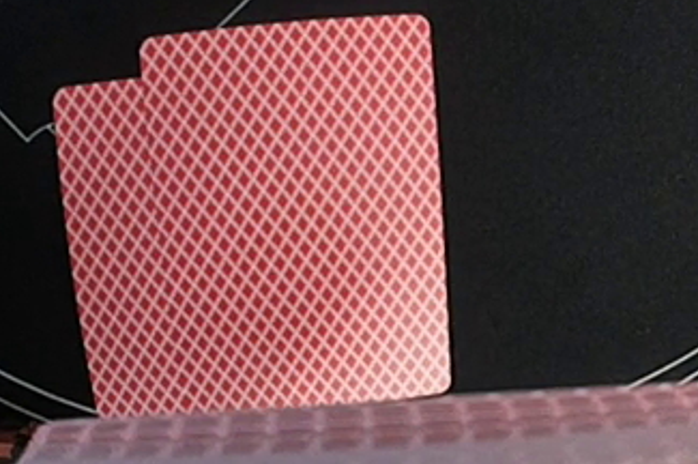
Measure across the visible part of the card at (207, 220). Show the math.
Actual span ≈ 8.4 cm
Edges: (70, 230), (441, 204)
Span in the image = √((441 − 70)² + (230 − 204)²) = 372 px
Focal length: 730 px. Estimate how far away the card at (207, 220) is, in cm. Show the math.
Distance = focal length × actual span / span in the image = 730 × 8.4 / 372 = 16.5 cm
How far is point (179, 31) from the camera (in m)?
0.14
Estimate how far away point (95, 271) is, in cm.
15.3
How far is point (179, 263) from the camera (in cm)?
15.6
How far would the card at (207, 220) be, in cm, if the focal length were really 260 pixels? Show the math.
Distance = focal length × actual span / span in the image = 260 × 8.4 / 372 = 5.9 cm
